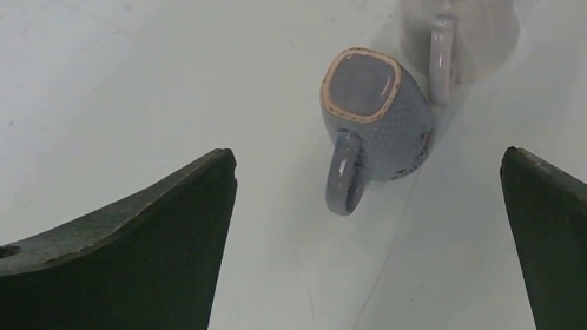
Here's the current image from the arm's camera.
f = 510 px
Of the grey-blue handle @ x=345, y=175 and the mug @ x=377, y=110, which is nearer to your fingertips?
the mug
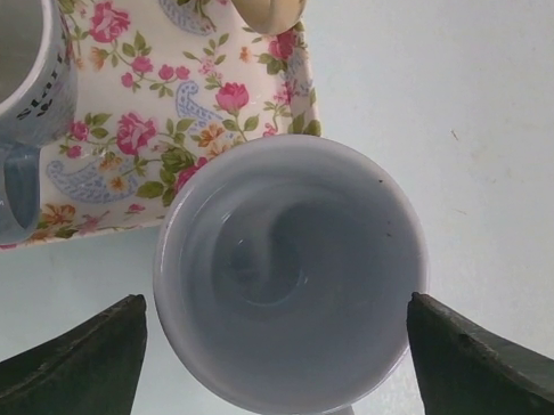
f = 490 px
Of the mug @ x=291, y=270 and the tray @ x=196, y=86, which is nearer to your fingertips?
the mug
